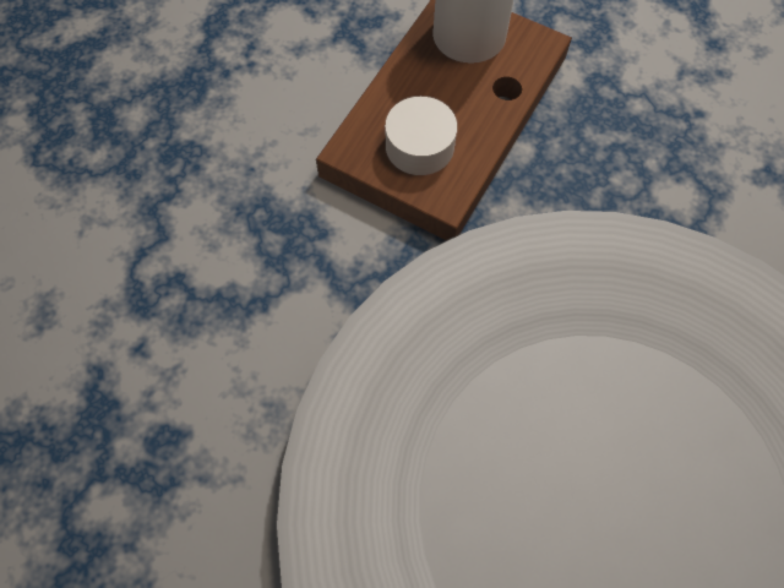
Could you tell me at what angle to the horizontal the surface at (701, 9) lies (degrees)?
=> 0°
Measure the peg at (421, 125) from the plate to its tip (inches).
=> 0.6 in
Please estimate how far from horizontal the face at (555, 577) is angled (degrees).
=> 0°
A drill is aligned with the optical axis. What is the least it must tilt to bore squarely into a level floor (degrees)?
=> 23°
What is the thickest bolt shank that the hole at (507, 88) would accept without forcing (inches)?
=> 0.5 in
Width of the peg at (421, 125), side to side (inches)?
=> 1.2 in
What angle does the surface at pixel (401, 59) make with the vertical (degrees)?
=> 90°
